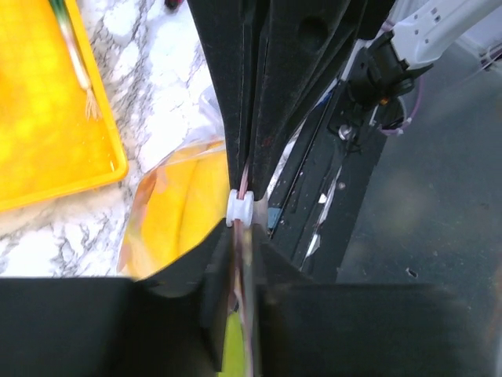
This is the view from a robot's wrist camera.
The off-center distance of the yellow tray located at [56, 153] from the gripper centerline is 257 millimeters left.
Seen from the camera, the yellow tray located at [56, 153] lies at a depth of 409 millimeters.
